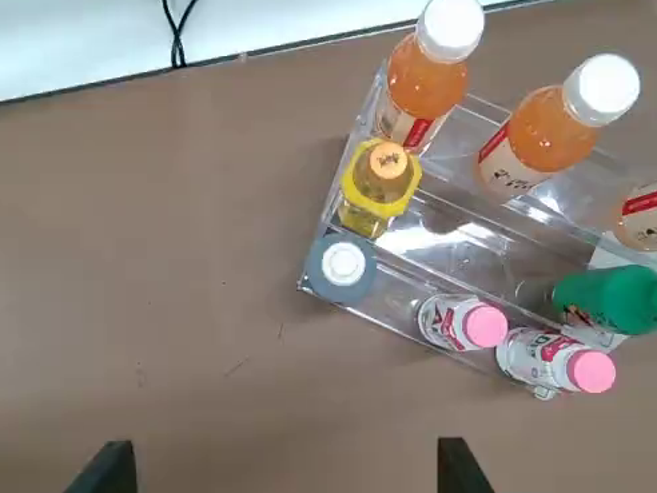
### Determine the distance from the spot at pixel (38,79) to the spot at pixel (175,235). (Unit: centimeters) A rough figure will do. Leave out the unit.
30

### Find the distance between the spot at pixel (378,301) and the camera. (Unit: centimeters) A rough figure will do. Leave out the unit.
68

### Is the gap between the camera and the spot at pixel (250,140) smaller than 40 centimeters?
no

